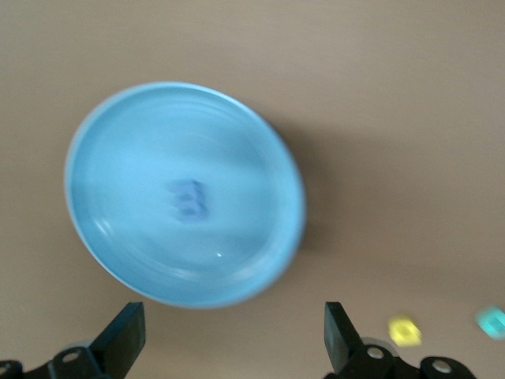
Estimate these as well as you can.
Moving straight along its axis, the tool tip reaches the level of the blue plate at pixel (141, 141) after 99 mm.
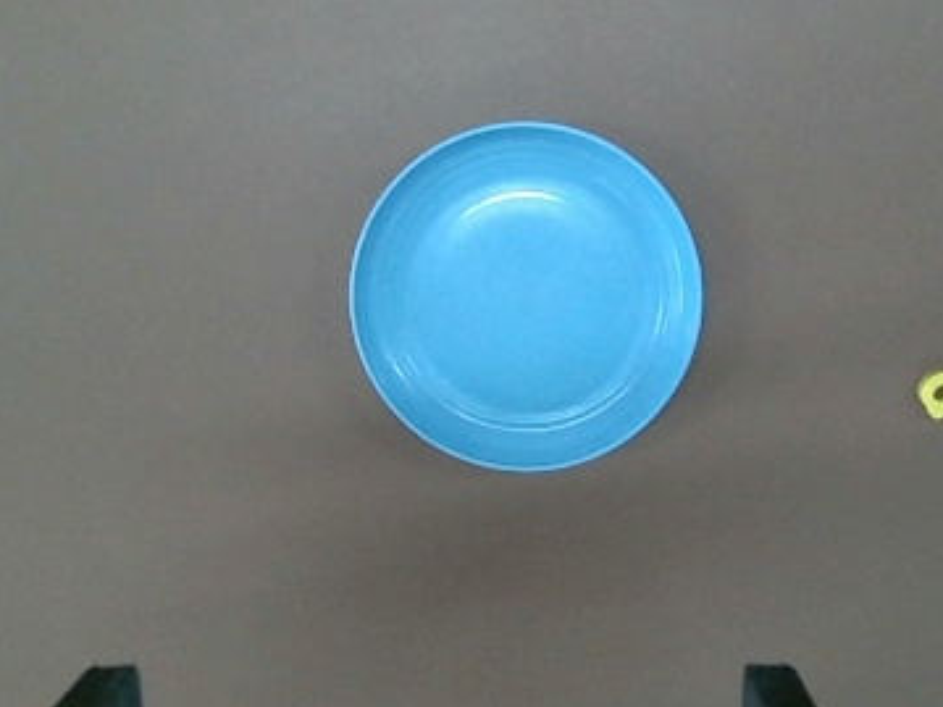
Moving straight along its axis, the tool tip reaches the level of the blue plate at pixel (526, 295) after 429 mm.
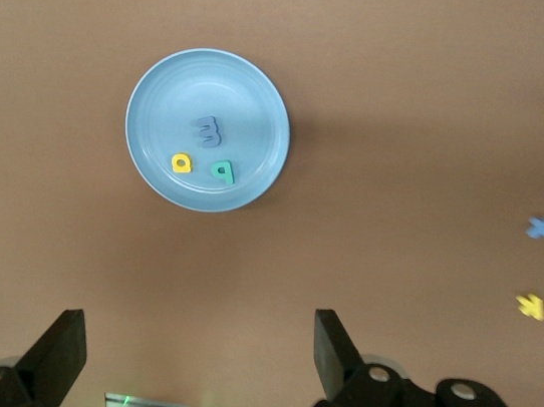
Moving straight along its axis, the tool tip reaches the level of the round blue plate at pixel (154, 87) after 313 mm.
